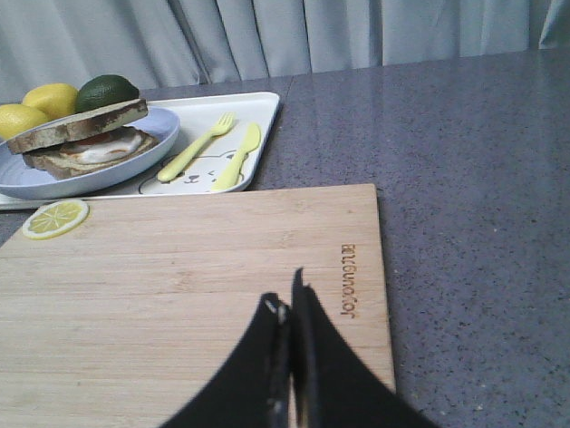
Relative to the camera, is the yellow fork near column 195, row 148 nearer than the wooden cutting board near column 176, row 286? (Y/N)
N
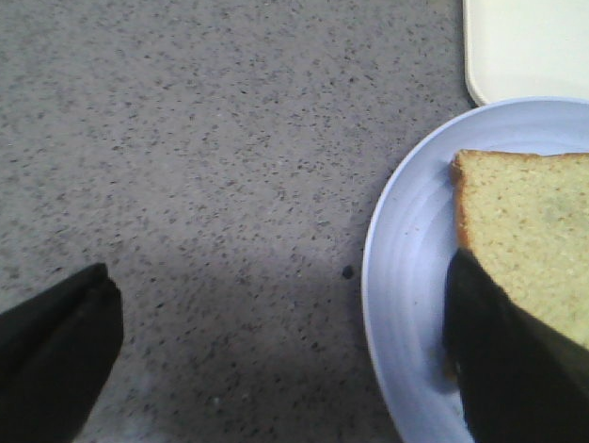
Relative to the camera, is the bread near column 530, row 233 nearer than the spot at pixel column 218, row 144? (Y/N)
Y
